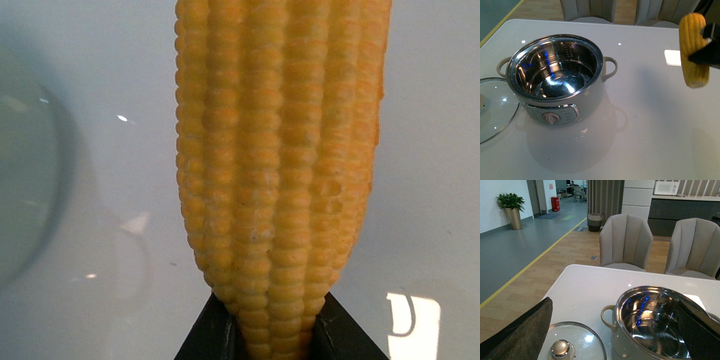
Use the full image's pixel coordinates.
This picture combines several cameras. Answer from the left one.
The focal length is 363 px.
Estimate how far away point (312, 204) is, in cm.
6.8
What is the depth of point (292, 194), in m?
0.067
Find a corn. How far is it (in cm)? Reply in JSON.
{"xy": [280, 162], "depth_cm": 6.7}
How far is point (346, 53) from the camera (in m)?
0.065
